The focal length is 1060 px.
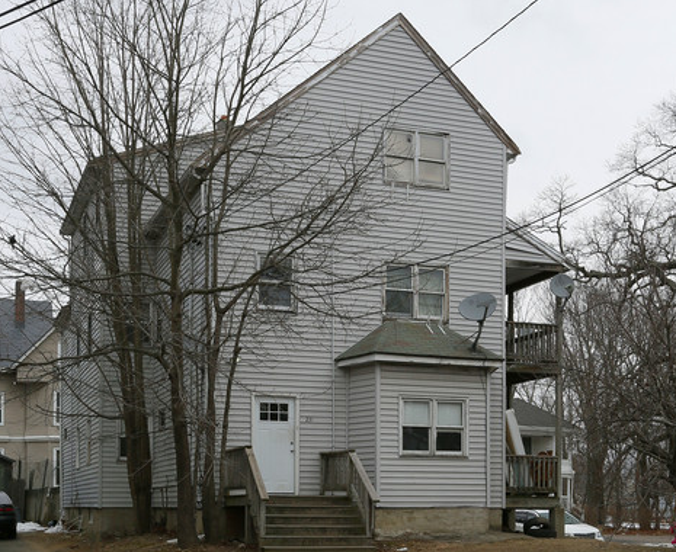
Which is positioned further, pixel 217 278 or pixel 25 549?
pixel 25 549

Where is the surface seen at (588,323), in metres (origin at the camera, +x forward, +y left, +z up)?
(22.87, -5.39, -1.02)

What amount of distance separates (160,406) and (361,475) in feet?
22.2

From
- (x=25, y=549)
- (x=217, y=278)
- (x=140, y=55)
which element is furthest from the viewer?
(x=25, y=549)

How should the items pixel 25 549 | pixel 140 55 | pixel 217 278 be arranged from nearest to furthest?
pixel 140 55
pixel 217 278
pixel 25 549

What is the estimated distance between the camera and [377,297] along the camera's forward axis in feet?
76.0

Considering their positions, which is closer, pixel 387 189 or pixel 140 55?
pixel 140 55

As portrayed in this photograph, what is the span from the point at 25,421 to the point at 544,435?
25.5 m

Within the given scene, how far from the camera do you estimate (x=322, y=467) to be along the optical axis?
72.7 ft

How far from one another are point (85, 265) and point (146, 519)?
727 cm

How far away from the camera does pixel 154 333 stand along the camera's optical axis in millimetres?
20285

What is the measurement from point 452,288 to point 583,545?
7.05 metres

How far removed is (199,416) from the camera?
1886 centimetres

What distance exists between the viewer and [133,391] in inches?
882

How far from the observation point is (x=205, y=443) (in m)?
19.5

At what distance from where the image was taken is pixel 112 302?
19.8 meters

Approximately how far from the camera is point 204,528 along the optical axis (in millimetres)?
19914

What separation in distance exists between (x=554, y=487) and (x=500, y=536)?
7.58 feet

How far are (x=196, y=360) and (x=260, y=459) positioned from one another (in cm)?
384

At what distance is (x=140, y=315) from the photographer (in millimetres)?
19039

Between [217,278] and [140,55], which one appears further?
[217,278]

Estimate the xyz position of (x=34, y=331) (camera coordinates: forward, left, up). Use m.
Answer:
(53.44, 15.45, -2.84)

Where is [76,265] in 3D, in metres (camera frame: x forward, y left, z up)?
(19.88, 4.94, 0.21)
